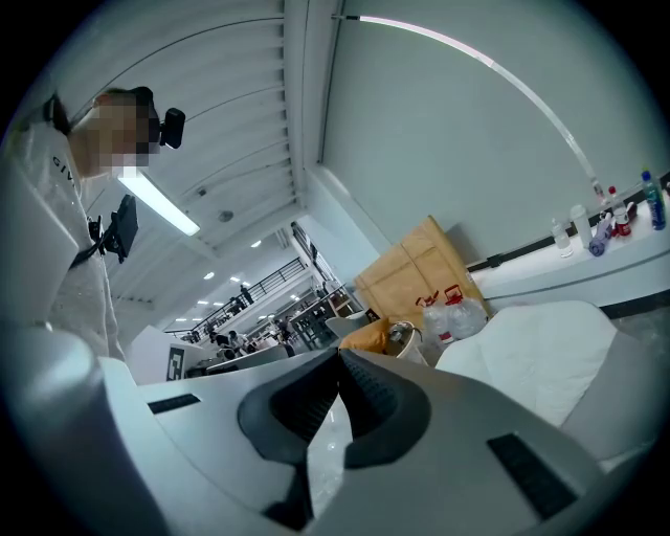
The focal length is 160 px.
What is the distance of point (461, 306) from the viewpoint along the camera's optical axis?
85.6 cm

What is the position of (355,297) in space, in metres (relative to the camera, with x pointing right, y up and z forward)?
(0.348, -0.538, 3.225)

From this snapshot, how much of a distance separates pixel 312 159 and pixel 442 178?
1.913 m

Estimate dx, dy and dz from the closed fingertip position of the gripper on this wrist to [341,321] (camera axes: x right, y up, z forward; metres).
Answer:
(0.040, -0.476, 1.514)

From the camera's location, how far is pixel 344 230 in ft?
7.668

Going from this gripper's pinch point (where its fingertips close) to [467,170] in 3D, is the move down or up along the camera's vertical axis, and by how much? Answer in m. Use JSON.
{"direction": "up", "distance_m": 0.727}

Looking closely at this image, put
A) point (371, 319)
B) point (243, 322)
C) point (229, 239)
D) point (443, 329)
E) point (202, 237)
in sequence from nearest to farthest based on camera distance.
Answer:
point (443, 329)
point (371, 319)
point (202, 237)
point (229, 239)
point (243, 322)

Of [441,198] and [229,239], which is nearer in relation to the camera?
[441,198]

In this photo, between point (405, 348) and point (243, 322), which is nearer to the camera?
point (405, 348)

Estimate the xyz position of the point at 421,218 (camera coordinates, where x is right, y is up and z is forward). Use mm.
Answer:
(774, 503, 1336)

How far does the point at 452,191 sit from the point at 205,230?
3.344m

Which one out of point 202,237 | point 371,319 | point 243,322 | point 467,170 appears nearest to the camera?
point 467,170

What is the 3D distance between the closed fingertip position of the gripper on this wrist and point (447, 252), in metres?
1.219

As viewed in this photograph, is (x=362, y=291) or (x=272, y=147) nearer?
(x=272, y=147)

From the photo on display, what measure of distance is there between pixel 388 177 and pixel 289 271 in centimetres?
447.4

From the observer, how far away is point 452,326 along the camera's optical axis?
92.2 cm

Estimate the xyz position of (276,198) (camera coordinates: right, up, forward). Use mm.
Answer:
(-1188, 1417, 2758)

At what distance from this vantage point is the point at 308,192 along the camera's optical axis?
2645 mm

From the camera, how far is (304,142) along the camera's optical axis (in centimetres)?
175.4

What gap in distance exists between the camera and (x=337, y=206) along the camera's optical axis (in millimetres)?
2095

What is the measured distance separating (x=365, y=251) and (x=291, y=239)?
3.755m

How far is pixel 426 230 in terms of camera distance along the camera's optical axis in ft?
3.569

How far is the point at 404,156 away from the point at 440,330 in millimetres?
1441

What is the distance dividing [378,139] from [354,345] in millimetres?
1729

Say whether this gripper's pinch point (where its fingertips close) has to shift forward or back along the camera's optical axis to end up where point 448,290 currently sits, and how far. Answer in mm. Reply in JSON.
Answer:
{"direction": "forward", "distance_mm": 897}

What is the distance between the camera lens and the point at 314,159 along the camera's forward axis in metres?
2.086

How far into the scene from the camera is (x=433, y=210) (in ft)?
3.861
